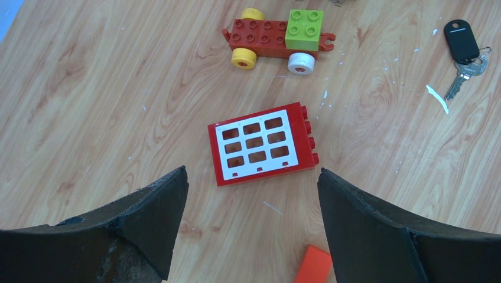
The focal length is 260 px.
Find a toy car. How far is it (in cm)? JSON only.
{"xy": [291, 39], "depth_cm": 24.1}
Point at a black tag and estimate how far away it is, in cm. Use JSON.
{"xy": [459, 38], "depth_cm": 24.9}
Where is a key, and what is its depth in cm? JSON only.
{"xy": [470, 70], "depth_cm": 24.3}
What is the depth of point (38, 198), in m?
0.334
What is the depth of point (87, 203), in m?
0.316
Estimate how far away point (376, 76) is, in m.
0.264
